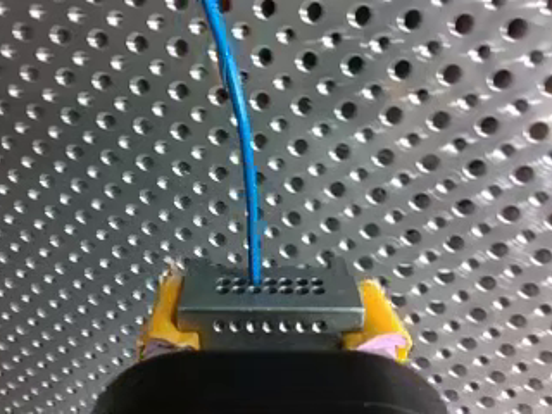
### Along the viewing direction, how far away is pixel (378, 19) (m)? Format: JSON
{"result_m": 0.218}

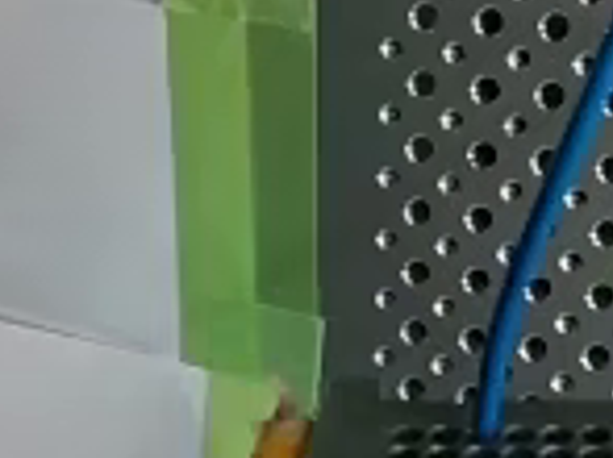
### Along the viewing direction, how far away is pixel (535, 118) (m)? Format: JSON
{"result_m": 0.369}

